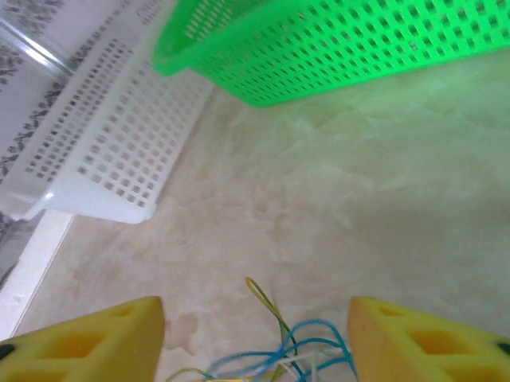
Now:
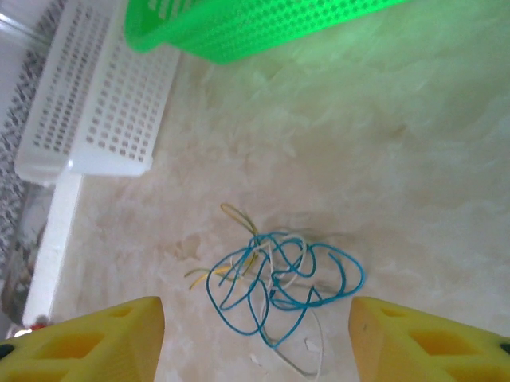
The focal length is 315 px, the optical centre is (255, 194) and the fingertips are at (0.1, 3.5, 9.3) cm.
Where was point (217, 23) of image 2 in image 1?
[260, 52]
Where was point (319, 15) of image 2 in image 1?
[394, 53]
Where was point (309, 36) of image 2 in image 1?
[375, 81]
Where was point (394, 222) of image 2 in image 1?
out of view
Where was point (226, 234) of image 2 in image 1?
[237, 323]
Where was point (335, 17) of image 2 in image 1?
[415, 58]
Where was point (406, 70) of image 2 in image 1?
out of view
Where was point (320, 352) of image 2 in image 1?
out of view
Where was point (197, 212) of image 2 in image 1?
[200, 283]
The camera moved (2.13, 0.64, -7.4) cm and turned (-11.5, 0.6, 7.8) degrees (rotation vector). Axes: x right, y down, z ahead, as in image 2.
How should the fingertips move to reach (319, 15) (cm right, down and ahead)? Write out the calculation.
Match in image 1: (394, 53)
Lens distortion: small
With the camera's turn undone = (394, 53) rotated by (11.5, -0.6, -7.8) degrees = (380, -51)
Disparity in y = -51 - 15 = -66 px
Pixels from centre = -51 - 194 = -245 px
Depth = (focal length * move down - pixels from centre * move ahead) / disparity = (315 * 0.64 - (-245) * (-7.4)) / (-66) = (201.6 - 1813) / (-66) = -1611.4 / (-66) = 24.4 cm
Right of the camera ~ 5.1 cm
Down from the camera ~ -14.1 cm
From the fingertips = (right, down, depth) - fingertips = (5.1, -14.1, 24.4) - (0.1, 3.5, 9.3) = (5.0, -17.6, 15.1) cm
Between the fingers? no
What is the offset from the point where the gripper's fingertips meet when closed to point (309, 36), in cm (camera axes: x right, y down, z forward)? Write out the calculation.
Match in image 1: (375, 81)
Lens distortion: small
With the camera's turn undone = (375, 81) rotated by (11.5, -0.6, -7.8) degrees = (361, -14)
Disparity in x = 361 - 309 = 52 px
Pixels from centre = 361 - 255 = 106 px
Depth = (focal length * move right - pixels from centre * move ahead) / disparity = (315 * 2.13 - 106 * (-7.4)) / 52 = (670.95 - (-784.4)) / 52 = 1455.35 / 52 = 28.0 cm
Right of the camera ~ 4.9 cm
Down from the camera ~ -14.2 cm
From the fingertips = (right, down, depth) - fingertips = (4.9, -14.2, 28.0) - (0.1, 3.5, 9.3) = (4.8, -17.7, 18.7) cm
Between the fingers? no
